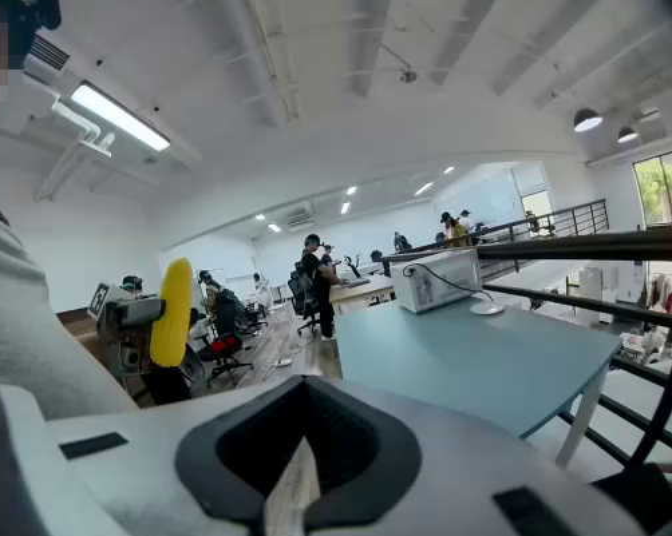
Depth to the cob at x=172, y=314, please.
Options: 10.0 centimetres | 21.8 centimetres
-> 21.8 centimetres
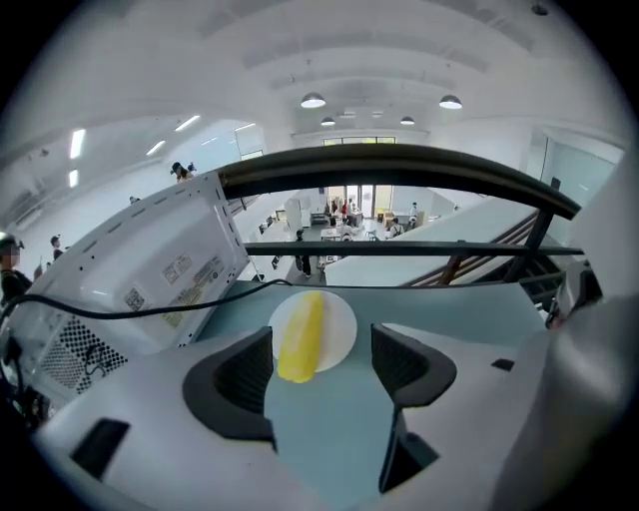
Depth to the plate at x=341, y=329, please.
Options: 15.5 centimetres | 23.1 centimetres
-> 23.1 centimetres
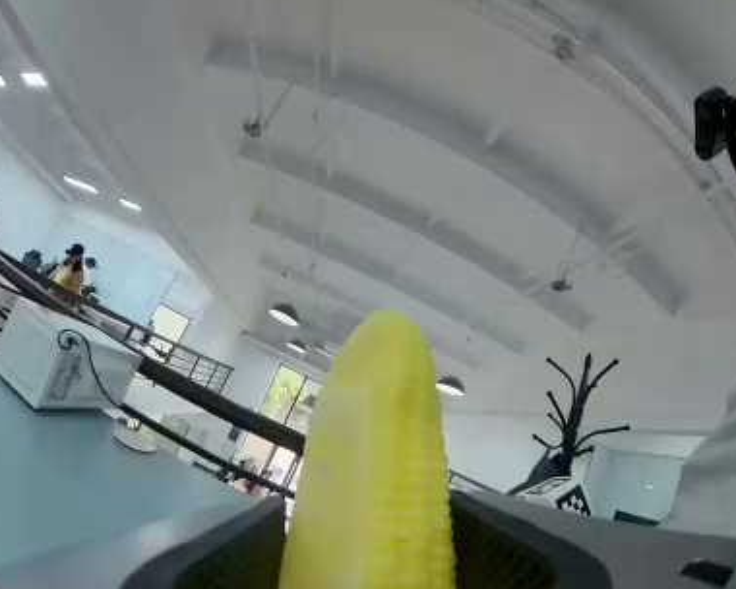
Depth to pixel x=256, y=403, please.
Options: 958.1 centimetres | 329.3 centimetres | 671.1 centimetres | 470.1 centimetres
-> 671.1 centimetres
